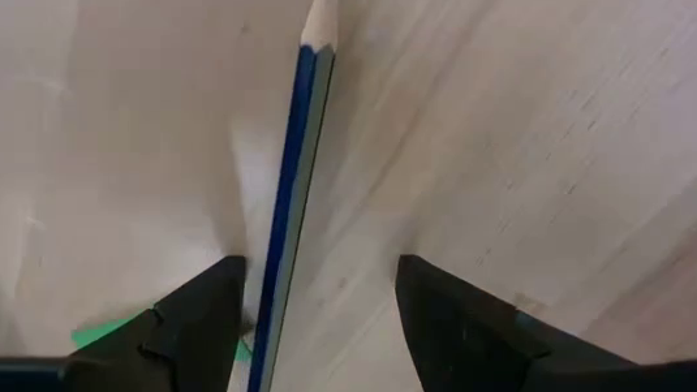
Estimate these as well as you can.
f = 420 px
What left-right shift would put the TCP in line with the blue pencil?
left 0.6 cm
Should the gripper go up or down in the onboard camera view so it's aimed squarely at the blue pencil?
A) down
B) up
B
